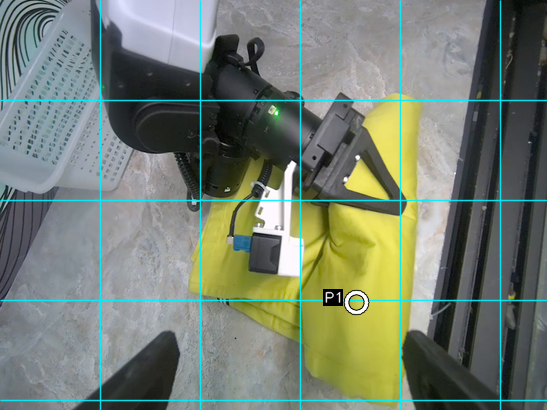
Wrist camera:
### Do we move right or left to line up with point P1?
right

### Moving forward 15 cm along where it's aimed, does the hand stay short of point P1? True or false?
false

